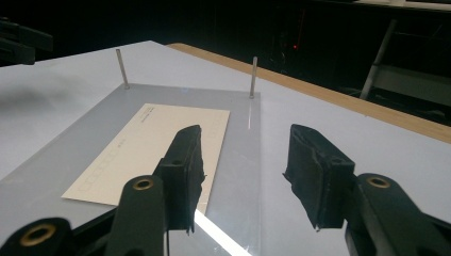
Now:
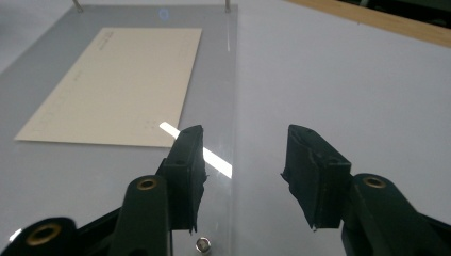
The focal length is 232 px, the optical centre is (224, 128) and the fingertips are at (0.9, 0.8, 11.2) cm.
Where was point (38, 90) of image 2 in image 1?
[86, 153]
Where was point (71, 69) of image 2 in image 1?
[116, 137]
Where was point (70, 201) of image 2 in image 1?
out of view
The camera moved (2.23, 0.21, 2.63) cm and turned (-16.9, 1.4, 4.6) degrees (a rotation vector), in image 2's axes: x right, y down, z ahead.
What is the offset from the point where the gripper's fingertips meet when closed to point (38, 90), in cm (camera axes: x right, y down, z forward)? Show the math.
In image 1: (86, 153)
Lens distortion: small
With the camera's turn undone = (86, 153) rotated by (16.9, -1.4, -4.6) degrees = (77, 95)
Disparity in x = 77 - 38 = 39 px
Pixels from centre = 77 - 224 = -147 px
Depth = (focal length * move right - pixels from centre * move ahead) / disparity = (232 * 2.23 - (-147) * 2.63) / 39 = (517.36 - (-386.61)) / 39 = 903.97 / 39 = 23.2 cm
Right of the camera ~ -18.8 cm
Down from the camera ~ -3.9 cm
Offset = (right, down, depth) - fingertips = (-18.8, -3.9, 23.2) - (0.9, 0.8, 11.2) = (-19.7, -4.7, 12.0) cm
Between the fingers? no
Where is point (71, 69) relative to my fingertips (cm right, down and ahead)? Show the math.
In image 1: (116, 137)
Lens distortion: small
With the camera's turn undone = (116, 137) rotated by (16.9, -1.4, -4.6) degrees = (104, 76)
Disparity in x = 104 - 71 = 33 px
Pixels from centre = 104 - 224 = -120 px
Depth = (focal length * move right - pixels from centre * move ahead) / disparity = (232 * 2.23 - (-120) * 2.63) / 33 = (517.36 - (-315.6)) / 33 = 832.96 / 33 = 25.2 cm
Right of the camera ~ -16.8 cm
Down from the camera ~ -6.5 cm
Offset = (right, down, depth) - fingertips = (-16.8, -6.5, 25.2) - (0.9, 0.8, 11.2) = (-17.7, -7.3, 14.0) cm
Between the fingers? no
